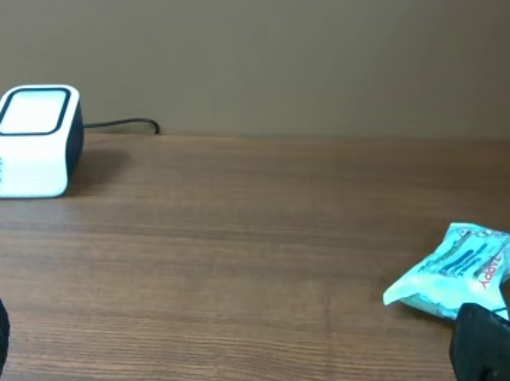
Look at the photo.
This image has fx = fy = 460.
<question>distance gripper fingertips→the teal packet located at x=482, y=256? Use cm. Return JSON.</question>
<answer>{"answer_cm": 32.2}</answer>
